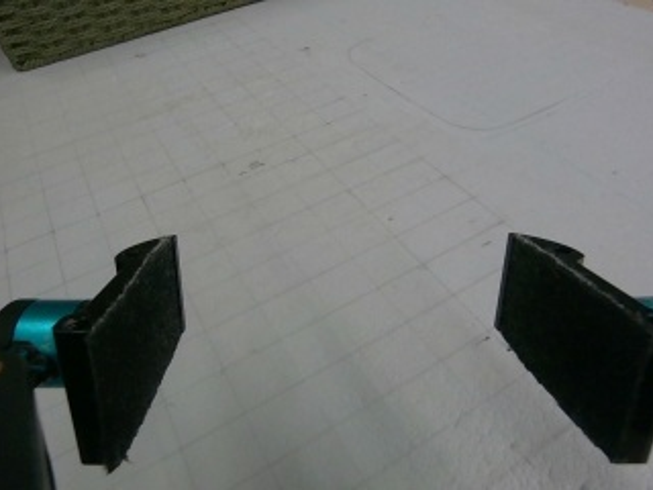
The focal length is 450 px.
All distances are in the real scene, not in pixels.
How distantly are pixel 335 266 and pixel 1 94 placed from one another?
31.0cm

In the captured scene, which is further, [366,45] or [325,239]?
[366,45]

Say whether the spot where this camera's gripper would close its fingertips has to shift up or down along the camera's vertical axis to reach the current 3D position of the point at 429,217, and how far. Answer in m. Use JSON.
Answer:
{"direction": "up", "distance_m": 0.020}

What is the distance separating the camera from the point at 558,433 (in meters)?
0.149

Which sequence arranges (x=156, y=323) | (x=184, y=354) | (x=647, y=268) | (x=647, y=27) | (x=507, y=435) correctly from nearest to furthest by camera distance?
(x=156, y=323)
(x=507, y=435)
(x=184, y=354)
(x=647, y=268)
(x=647, y=27)

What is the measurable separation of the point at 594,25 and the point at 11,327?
419mm

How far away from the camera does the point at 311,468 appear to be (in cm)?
14.3

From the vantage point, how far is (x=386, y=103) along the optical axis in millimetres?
288

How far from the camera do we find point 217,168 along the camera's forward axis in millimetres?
249

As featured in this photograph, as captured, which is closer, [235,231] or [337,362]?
[337,362]

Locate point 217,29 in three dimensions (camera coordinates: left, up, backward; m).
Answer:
(0.096, 0.188, -0.380)

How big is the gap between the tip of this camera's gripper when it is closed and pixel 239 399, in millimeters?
75

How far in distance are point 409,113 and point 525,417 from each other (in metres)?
0.188

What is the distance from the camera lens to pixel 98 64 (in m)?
0.346

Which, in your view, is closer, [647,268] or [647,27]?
[647,268]

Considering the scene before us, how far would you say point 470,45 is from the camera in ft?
1.102

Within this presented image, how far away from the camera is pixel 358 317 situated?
0.181 metres

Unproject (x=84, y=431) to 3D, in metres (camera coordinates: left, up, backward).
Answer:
(0.038, -0.029, -0.066)

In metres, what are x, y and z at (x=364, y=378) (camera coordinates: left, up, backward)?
(-0.013, -0.049, -0.163)

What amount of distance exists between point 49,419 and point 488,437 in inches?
6.06

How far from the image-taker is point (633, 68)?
0.303 metres

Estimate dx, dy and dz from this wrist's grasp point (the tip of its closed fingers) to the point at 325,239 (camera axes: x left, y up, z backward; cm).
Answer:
(0.1, 0.9, -9.7)

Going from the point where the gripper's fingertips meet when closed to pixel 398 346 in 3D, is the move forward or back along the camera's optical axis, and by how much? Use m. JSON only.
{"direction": "forward", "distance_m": 0.059}

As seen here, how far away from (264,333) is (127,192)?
0.123m

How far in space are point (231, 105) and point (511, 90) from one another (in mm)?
181

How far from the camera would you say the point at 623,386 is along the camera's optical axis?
0.238ft

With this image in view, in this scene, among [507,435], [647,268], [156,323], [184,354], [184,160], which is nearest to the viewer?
[156,323]
